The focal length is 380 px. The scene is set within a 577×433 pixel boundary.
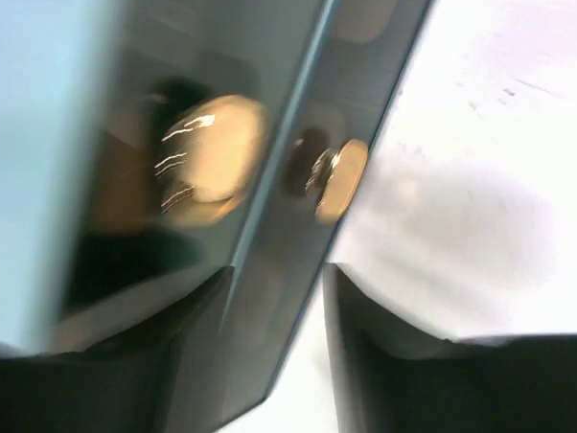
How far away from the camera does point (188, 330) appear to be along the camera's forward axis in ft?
0.278

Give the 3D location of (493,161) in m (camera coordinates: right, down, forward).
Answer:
(0.101, -0.027, 0.185)

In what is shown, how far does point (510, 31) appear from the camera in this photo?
18.1cm

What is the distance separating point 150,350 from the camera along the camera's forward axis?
6.9cm

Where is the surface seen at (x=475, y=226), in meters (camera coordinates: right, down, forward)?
(0.094, 0.005, 0.189)

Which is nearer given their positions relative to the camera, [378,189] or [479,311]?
[479,311]

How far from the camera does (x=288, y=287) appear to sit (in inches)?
8.33

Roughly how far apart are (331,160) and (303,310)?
4.35 inches

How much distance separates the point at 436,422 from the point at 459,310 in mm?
168

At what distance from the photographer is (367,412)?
0.064m

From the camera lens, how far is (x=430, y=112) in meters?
0.203

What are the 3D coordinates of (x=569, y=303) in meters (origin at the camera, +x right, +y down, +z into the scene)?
(0.125, 0.039, 0.165)

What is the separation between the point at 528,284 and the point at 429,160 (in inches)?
3.07

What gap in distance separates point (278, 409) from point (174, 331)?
0.209 metres

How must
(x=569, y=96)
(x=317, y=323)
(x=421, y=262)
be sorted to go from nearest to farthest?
(x=569, y=96), (x=421, y=262), (x=317, y=323)

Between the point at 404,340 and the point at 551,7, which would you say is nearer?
the point at 404,340

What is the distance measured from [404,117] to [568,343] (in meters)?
0.195

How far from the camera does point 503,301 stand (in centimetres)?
18.0

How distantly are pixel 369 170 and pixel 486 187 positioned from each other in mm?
64

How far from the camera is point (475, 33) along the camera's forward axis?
0.190 meters

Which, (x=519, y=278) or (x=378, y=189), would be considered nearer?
(x=519, y=278)

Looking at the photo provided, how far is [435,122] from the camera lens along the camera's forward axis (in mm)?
202

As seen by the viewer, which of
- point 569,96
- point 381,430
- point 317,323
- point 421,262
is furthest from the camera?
point 317,323
